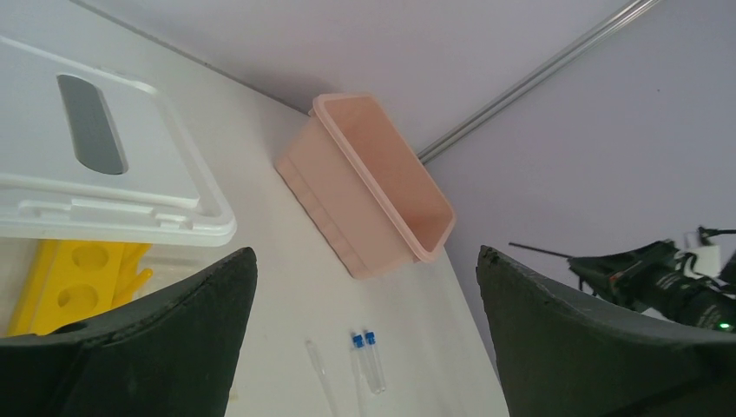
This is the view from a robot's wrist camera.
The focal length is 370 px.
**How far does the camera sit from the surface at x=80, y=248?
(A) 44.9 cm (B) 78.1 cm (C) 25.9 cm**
(C)

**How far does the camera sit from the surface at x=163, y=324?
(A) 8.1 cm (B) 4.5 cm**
(A)

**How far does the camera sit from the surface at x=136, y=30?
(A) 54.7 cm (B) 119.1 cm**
(A)

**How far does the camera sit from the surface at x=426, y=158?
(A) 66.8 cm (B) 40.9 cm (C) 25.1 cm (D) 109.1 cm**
(D)

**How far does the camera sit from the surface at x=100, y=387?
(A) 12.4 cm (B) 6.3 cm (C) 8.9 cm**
(B)

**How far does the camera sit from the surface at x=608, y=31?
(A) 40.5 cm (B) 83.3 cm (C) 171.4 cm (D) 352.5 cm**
(B)

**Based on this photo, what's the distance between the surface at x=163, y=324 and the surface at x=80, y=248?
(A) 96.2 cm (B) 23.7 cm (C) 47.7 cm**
(B)

